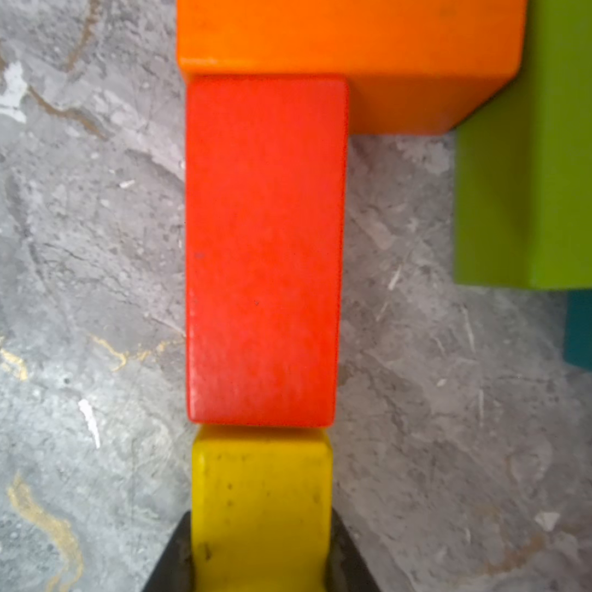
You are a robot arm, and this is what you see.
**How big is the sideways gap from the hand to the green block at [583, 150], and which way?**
About 2.2 inches right.

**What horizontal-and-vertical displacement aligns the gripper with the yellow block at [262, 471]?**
The move is 0.0 inches left and 1.2 inches up.

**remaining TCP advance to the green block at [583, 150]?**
0.3 inches more.

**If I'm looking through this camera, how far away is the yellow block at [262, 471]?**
Depth: 2.8 inches.

